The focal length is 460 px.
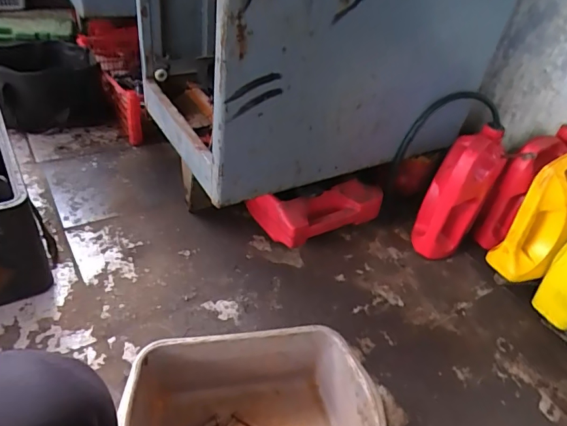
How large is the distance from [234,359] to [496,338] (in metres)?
0.513

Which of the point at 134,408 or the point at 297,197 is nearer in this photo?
the point at 134,408

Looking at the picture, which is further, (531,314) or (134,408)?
(531,314)

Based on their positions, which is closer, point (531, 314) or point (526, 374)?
point (526, 374)

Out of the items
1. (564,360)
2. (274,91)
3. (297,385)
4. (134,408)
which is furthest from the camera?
(564,360)

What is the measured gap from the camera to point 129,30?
41.75 inches

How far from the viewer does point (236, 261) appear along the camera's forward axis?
3.078 ft

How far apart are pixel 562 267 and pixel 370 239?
36.8 centimetres

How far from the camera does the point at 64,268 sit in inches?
33.59

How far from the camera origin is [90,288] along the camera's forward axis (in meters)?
0.837

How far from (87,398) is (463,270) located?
83.9 cm

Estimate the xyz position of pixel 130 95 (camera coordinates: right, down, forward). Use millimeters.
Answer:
(-337, -260, 1004)

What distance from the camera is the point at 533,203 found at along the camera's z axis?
0.837 meters

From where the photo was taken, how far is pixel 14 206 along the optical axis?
27.12 inches

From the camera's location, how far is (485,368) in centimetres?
81.8

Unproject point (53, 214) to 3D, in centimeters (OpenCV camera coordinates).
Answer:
(-47.1, 0.3, 93.5)

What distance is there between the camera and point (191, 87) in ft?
3.076

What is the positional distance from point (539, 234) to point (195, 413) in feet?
2.334

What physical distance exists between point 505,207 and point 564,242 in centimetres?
12.8

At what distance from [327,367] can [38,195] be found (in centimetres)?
70.1

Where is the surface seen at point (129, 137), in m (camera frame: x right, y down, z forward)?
(-0.382, -0.186, 1.125)

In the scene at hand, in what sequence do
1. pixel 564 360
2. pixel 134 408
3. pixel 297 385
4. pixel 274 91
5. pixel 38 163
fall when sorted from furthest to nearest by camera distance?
pixel 38 163
pixel 564 360
pixel 297 385
pixel 274 91
pixel 134 408

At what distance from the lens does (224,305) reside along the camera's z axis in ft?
2.838
